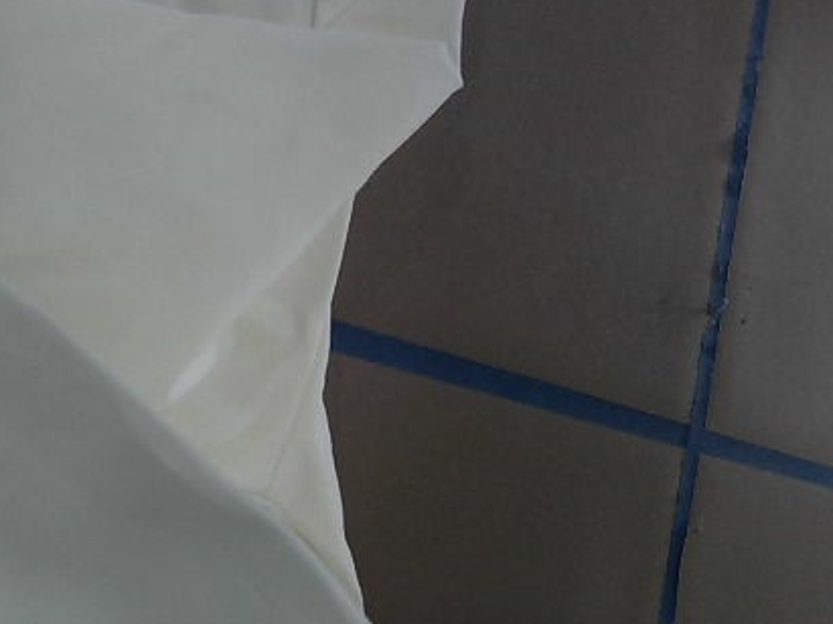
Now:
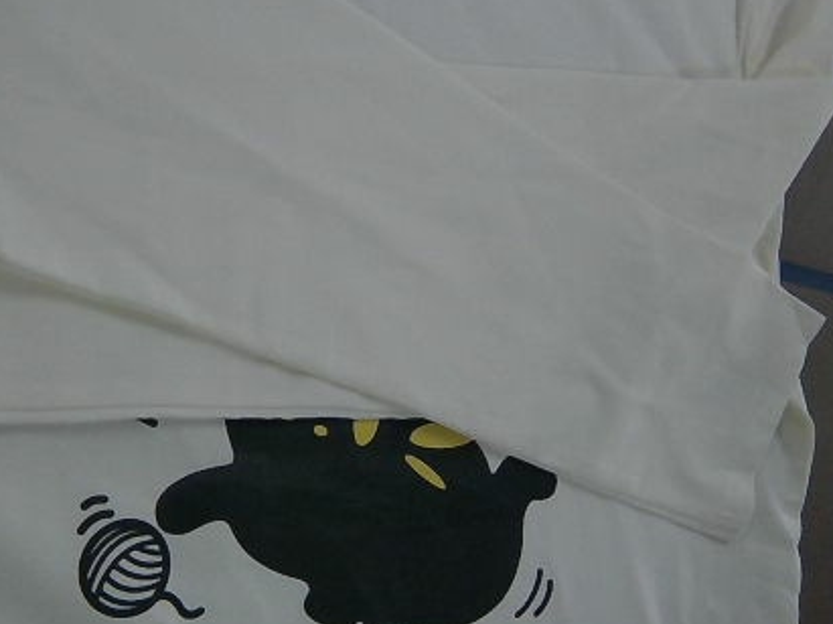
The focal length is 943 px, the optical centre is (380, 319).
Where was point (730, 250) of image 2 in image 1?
[214, 301]
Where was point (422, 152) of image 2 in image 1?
out of view
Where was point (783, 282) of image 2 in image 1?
[354, 356]
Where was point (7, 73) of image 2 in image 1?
out of view
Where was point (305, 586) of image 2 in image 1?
out of view
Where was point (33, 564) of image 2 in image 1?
out of view
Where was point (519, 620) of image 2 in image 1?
out of view
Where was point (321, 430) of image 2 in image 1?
out of view
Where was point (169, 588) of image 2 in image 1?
out of view
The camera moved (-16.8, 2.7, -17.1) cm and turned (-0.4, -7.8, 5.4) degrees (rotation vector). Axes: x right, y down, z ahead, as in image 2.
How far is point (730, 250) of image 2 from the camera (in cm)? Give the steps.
Match in image 1: (214, 301)
Lens distortion: small
Without the rotation = (214, 301) rotated by (0.4, 7.8, -5.4) degrees = (343, 304)
Parallax in x = 343 - 730 = -387 px
Pixels from centre = 343 - 380 = -37 px
Depth = (focal length * move right - pixels from centre * move ahead) / parallax = (943 * (-16.8) - (-37) * (-17.1)) / (-387) = (-15842.4 - 632.7) / (-387) = -16475.1 / (-387) = 42.6 cm
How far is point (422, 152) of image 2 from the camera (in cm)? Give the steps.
Match in image 1: out of view, so can't triangulate
Depth ≈ 37.3 cm
